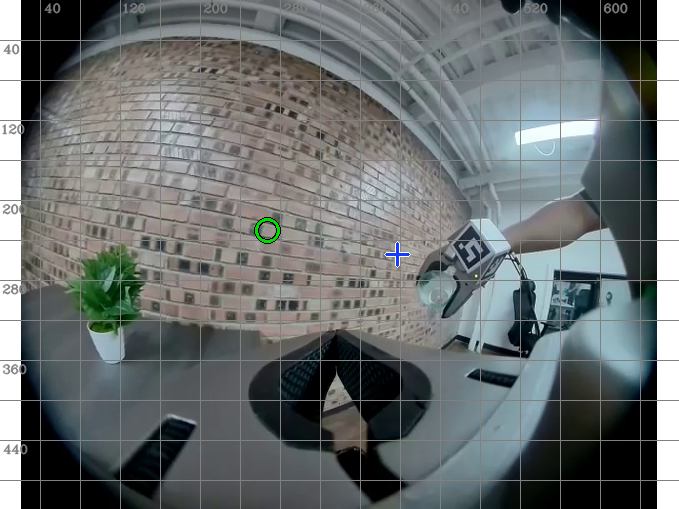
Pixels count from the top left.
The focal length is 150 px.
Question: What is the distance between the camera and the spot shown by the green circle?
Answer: 56.1 cm

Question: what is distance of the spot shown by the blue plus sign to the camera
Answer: 96.5 cm

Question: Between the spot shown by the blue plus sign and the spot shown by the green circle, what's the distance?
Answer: 79.3 cm

